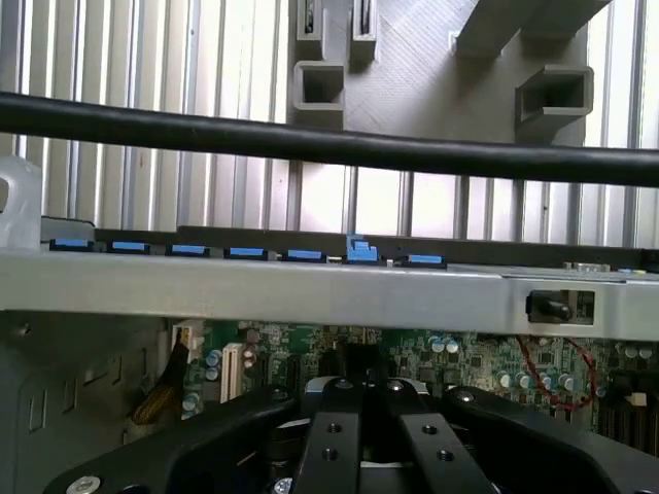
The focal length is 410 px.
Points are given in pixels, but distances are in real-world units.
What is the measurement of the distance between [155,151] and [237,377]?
16.7 cm

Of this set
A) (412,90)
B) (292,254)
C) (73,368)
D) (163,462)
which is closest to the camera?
(163,462)

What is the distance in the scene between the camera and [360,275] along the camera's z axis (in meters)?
0.115

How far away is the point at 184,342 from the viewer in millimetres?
237

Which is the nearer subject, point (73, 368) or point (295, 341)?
point (73, 368)

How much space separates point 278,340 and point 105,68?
22.9 centimetres

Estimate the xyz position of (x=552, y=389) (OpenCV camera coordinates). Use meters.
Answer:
(0.146, 0.090, 0.262)

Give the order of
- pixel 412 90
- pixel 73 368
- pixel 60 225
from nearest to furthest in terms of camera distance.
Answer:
pixel 73 368 → pixel 60 225 → pixel 412 90

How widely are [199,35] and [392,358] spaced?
26.2cm

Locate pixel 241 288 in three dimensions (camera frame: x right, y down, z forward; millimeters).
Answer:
(-25, 10, 115)

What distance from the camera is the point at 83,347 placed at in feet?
0.567

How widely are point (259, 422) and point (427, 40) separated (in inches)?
10.83

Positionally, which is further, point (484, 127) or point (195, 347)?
point (484, 127)

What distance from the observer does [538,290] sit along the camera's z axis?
11.5 centimetres

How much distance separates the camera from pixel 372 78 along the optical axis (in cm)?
28.0

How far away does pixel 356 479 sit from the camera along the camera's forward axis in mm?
72

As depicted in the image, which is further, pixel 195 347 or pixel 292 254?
pixel 195 347

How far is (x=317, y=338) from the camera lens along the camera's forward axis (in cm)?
26.8

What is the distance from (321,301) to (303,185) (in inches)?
7.16

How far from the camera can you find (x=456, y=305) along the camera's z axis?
4.50 inches

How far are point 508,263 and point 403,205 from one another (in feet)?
0.263

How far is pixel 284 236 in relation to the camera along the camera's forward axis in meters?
0.273

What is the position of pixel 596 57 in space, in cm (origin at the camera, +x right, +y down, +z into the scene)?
(19.0, -13.8, 28.4)
